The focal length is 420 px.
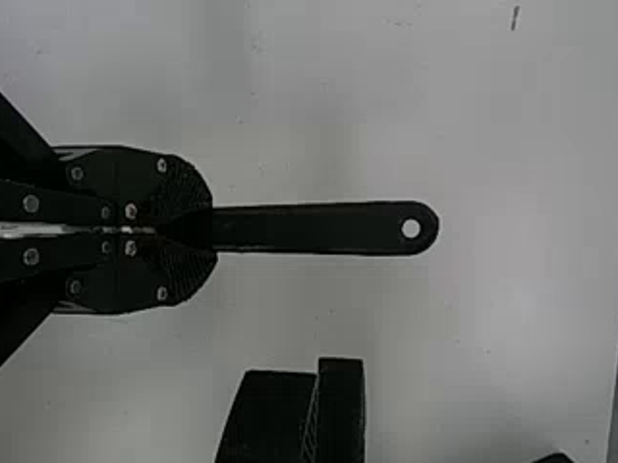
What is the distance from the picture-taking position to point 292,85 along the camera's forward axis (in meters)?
0.27

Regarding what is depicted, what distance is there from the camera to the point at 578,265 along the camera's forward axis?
37.0 cm

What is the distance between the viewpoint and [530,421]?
0.41m

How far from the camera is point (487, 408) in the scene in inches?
15.52

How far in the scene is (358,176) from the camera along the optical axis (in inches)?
11.72

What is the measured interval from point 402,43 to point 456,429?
0.35 m

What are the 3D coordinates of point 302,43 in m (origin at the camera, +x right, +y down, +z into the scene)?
(-0.004, -0.119, 0.264)

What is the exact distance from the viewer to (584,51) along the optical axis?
310 millimetres

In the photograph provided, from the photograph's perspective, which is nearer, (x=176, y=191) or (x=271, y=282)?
(x=176, y=191)

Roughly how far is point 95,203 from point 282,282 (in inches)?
7.19

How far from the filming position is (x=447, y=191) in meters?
0.32

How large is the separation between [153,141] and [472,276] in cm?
26.4

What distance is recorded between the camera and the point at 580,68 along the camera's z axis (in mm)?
313

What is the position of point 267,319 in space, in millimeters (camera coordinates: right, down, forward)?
(-30, 65, 314)

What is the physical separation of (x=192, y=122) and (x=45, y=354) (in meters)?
0.18

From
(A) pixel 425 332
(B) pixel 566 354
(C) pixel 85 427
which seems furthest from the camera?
(B) pixel 566 354

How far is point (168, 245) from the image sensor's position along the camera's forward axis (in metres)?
0.17

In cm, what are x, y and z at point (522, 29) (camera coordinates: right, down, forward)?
(15.7, -14.9, 29.4)

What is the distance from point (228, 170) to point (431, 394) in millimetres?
266

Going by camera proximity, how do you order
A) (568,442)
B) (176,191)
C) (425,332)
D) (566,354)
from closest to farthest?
(176,191) < (425,332) < (566,354) < (568,442)

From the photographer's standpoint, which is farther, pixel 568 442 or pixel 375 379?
pixel 568 442

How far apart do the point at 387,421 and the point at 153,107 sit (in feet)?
1.03

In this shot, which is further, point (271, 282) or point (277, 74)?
point (271, 282)
